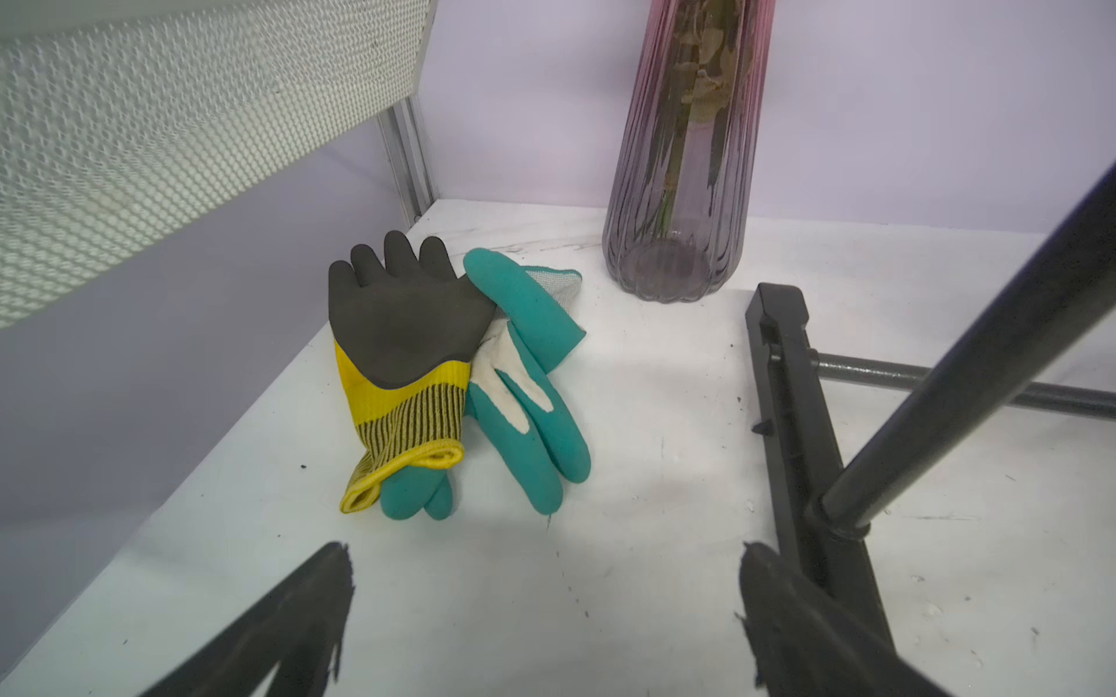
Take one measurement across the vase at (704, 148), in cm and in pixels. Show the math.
Actual size ≈ 8.4 cm
Endpoints: (623, 137), (754, 156)
Apparent size = √((754 - 623)² + (156 - 137)²) = 132 px
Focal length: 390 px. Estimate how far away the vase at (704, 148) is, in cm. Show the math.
Distance from the camera = focal length × actual size / apparent size = 390 × 8.4 / 132 = 24.8 cm
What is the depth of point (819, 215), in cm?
38.6
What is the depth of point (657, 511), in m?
0.19
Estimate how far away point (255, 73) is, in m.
0.12
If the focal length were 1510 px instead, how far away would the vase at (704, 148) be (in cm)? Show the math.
Distance from the camera = focal length × actual size / apparent size = 1510 × 8.4 / 132 = 96.1 cm
